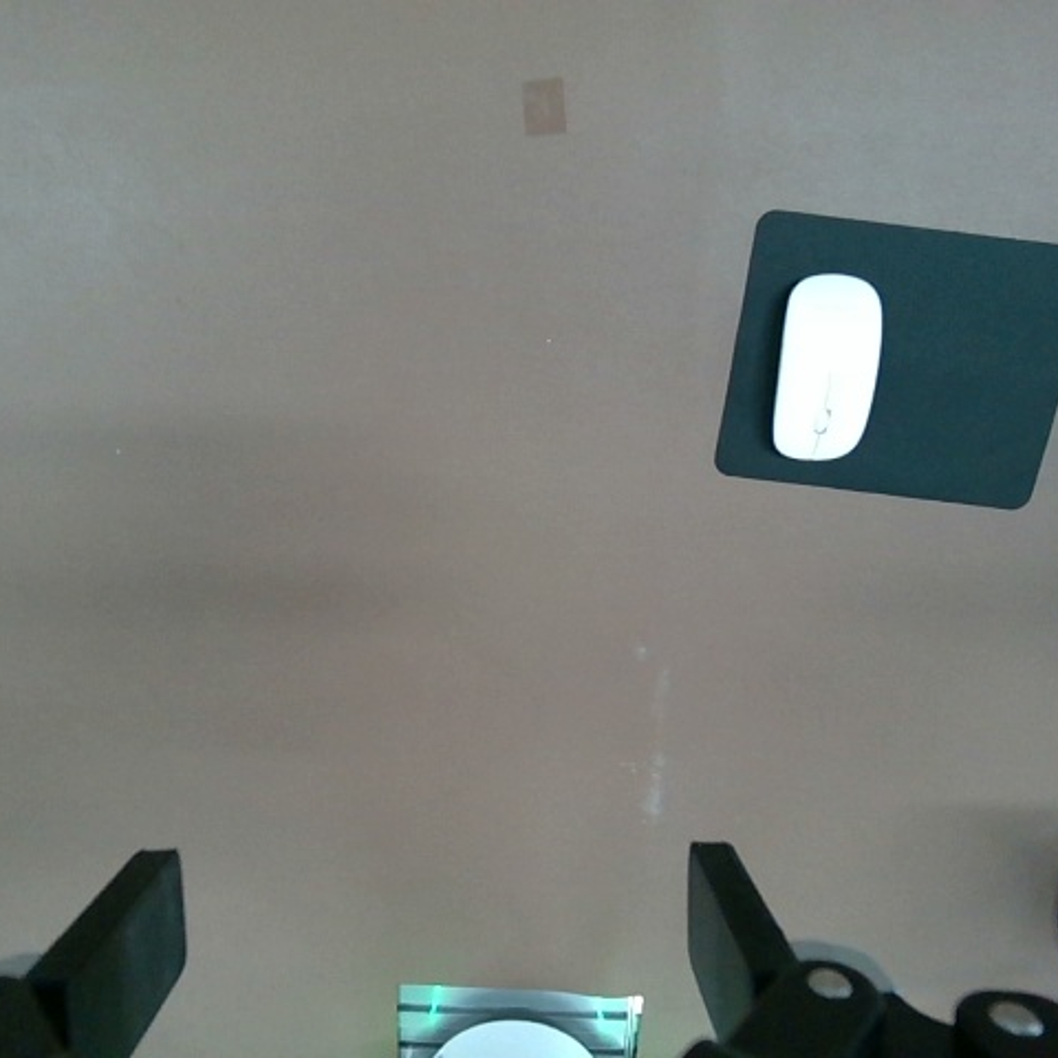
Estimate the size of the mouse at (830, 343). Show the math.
Physical size ~ 11.1 cm
Edges: (819, 459), (838, 273)
Size in the image = sqrt((838 - 819)**2 + (459 - 273)**2) = 187 px
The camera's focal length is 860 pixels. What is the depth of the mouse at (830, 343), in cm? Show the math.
Depth = focal length * physical size / size in the image = 860 * 11.1 / 187 = 51.0 cm
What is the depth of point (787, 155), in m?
0.50
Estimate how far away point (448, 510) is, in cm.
56.8
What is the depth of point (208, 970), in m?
0.68
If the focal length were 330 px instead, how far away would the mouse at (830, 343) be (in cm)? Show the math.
Depth = focal length * physical size / size in the image = 330 * 11.1 / 187 = 19.6 cm
